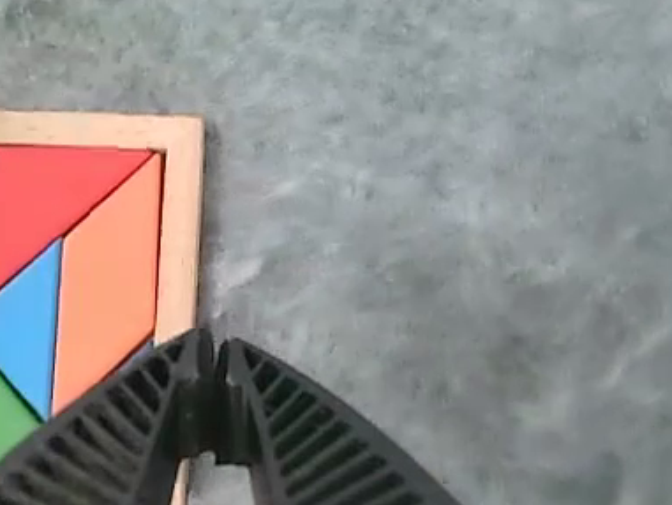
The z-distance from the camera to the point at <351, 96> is 235 mm.
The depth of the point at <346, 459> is 103 mm.
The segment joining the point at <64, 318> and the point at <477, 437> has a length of 112 mm.
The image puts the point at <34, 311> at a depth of 201 mm.
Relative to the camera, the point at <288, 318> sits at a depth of 216 mm.
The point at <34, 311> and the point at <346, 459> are 126 mm apart.
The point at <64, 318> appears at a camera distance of 201 mm.
